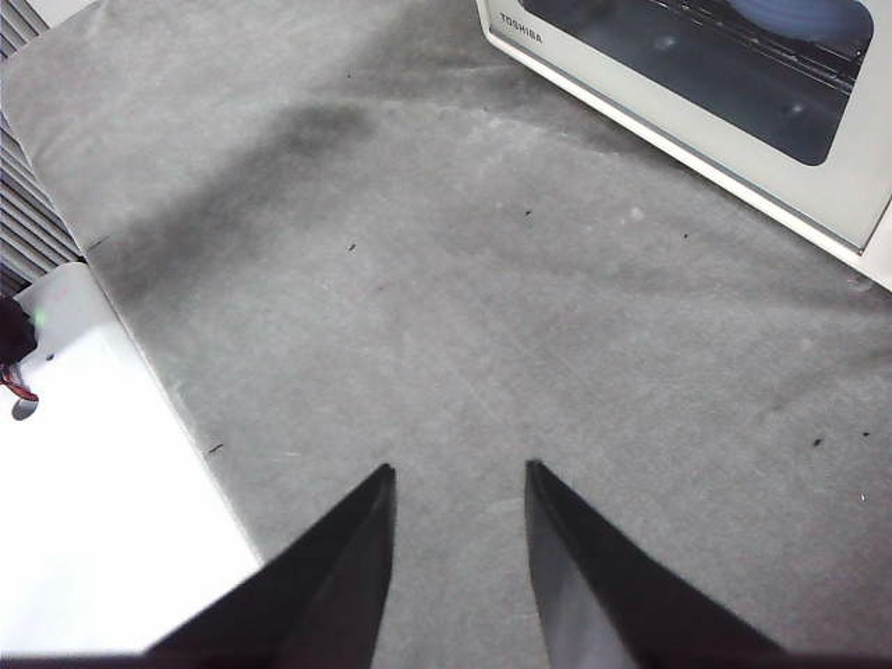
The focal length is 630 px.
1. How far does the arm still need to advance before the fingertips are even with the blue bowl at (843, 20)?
about 16.3 centimetres
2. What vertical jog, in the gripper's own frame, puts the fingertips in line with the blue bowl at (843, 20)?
up 9.7 centimetres
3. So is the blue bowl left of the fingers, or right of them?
right
